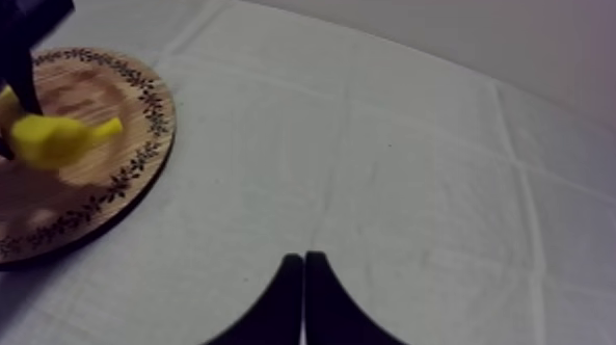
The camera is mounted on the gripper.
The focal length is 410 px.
Along the optical axis, point (301, 28) is offset behind point (322, 202) by 21.3 cm.
The camera sees point (350, 265) at a depth of 31.1 cm.
The distance of point (413, 3) from point (230, 267) is about 47.8 cm.
Point (230, 267) has a depth from the camera of 28.7 cm.
The distance between the lens and point (413, 3) is 56.1 cm.
Point (594, 198) lies at roughly 44.4 cm from the camera.
